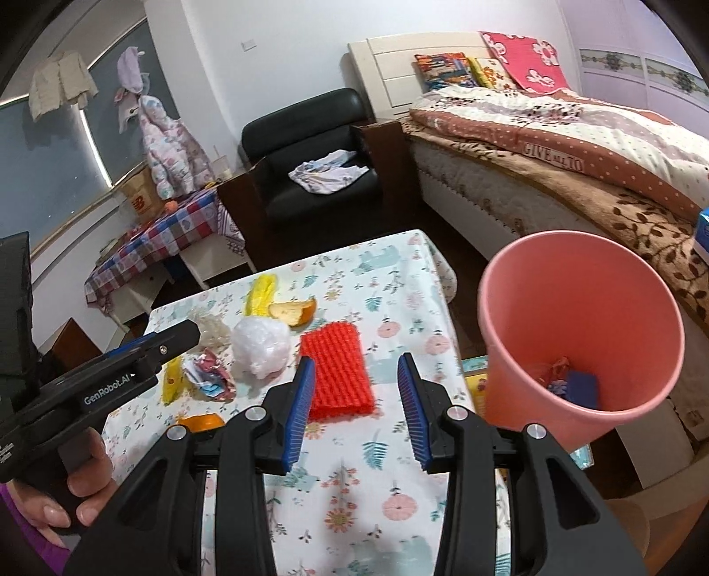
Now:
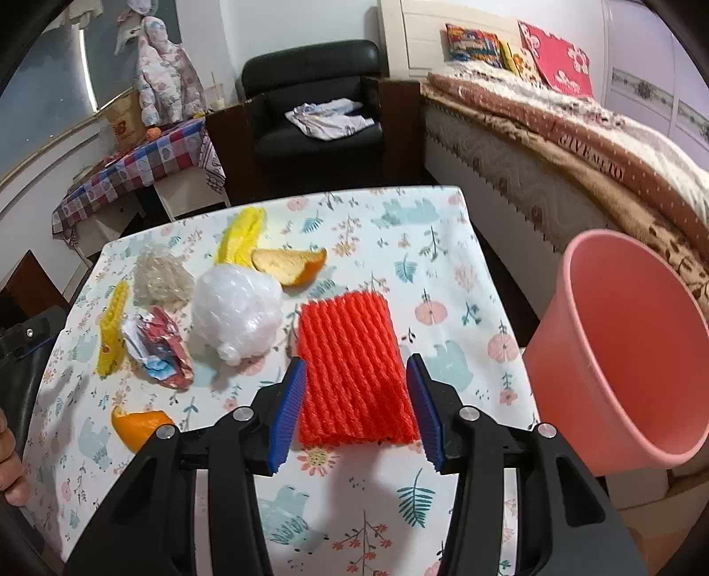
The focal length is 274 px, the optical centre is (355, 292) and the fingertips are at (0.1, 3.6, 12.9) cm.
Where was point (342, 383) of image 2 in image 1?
[324, 378]
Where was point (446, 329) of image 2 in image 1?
[398, 339]
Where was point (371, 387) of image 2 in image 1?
[341, 378]
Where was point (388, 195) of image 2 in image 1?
[363, 248]
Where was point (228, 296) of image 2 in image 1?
[253, 334]
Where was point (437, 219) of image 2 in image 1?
[398, 260]
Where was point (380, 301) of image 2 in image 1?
[350, 327]
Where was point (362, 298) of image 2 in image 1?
[336, 326]
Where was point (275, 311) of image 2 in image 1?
[285, 342]
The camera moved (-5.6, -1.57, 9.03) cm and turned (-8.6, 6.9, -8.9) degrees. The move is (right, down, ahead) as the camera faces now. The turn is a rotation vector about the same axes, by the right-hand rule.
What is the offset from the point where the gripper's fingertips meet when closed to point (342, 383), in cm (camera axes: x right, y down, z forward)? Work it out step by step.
Same point in image 1: (324, 378)
Lens distortion: small
With the camera's turn undone = (324, 378) rotated by (8.6, -6.9, 8.9) degrees = (282, 328)
Disparity in x = 282 − 342 = -60 px
Pixels from centre = 282 − 355 = -73 px
Depth = (focal length × move right − pixels from centre × move ahead) ÷ disparity = (274 × (-5.6) − (-73) × 9.03) ÷ (-60) = (-1534.4 − (-659.19)) ÷ (-60) = -875.21 ÷ (-60) = 14.6 cm
Right of the camera ≈ -0.7 cm
Down from the camera ≈ 5.1 cm
From the fingertips = (right, down, depth) − fingertips = (-0.7, 5.1, 14.6) − (0.1, 3.6, 12.9) = (-0.8, 1.5, 1.7) cm
Between the fingers? maybe
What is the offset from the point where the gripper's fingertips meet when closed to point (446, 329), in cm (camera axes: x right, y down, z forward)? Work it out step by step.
Same point in image 1: (398, 339)
Lens distortion: small
With the camera's turn undone = (398, 339) rotated by (8.6, -6.9, 8.9) degrees = (360, 301)
Disparity in x = 360 − 446 = -86 px
Pixels from centre = 360 − 355 = 5 px
Depth = (focal length × move right − pixels from centre × move ahead) ÷ disparity = (274 × (-5.6) − 5 × 9.03) ÷ (-86) = (-1534.4 − 45.15) ÷ (-86) = -1579.55 ÷ (-86) = 18.4 cm
Right of the camera ≈ 6.3 cm
Down from the camera ≈ 2.6 cm
From the fingertips = (right, down, depth) − fingertips = (6.3, 2.6, 18.4) − (0.1, 3.6, 12.9) = (6.2, -1.0, 5.5) cm
Between the fingers? no
